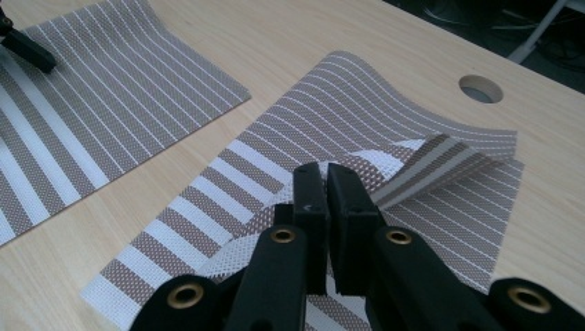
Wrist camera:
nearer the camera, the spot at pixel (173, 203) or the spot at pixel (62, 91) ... The spot at pixel (173, 203)
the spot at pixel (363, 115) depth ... 12 in
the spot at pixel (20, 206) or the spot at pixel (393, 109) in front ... The spot at pixel (20, 206)
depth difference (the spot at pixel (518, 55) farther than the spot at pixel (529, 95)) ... 40 in
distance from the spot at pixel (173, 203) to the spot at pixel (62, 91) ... 7 in
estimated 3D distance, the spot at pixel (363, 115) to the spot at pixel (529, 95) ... 8 in
